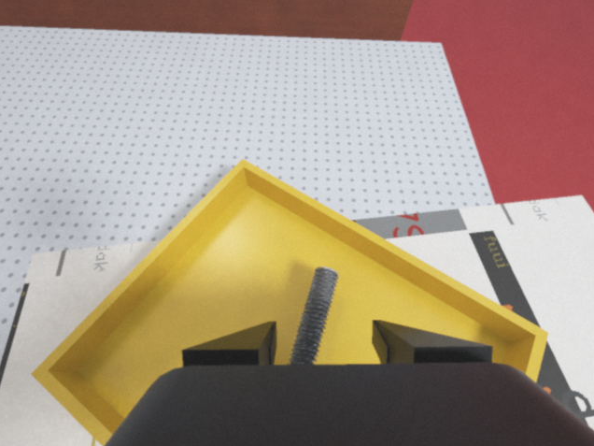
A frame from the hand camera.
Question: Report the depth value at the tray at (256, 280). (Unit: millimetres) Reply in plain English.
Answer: From the viewpoint of this photo, the tray at (256, 280) is 205 mm away.

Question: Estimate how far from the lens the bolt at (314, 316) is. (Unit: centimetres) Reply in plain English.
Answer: The bolt at (314, 316) appears at a camera distance of 17.0 cm.

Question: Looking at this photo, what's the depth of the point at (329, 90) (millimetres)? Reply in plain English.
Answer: The point at (329, 90) sits 303 mm from the camera.

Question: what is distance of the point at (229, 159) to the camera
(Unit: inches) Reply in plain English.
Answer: The camera is separated from the point at (229, 159) by 10.2 in.

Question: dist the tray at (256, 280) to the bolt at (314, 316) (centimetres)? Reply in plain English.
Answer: The tray at (256, 280) and the bolt at (314, 316) are 5.3 cm apart.

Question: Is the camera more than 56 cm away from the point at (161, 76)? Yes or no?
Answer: no

